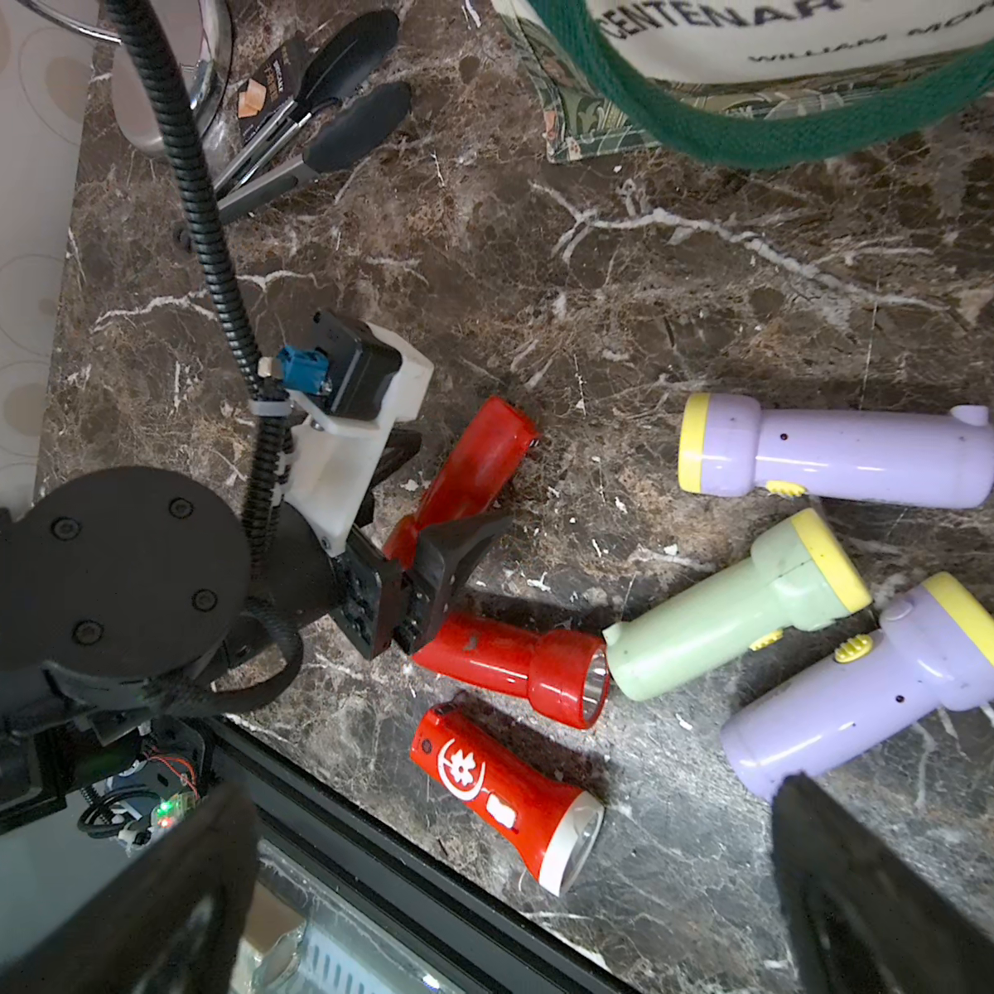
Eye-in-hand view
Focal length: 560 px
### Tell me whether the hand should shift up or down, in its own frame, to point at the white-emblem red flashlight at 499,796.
down

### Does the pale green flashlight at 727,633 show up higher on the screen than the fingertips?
yes

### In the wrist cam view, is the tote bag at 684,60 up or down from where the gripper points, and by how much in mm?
125 millimetres up

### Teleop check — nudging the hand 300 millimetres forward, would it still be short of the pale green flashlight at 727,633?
no

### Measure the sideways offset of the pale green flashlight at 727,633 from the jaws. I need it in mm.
98 millimetres right

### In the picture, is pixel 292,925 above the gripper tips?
no

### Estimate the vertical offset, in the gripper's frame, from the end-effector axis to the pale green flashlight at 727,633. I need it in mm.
81 millimetres down

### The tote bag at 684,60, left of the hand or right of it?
right

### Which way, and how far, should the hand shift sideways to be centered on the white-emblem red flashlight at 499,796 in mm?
9 millimetres left

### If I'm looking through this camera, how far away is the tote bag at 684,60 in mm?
about 184 millimetres

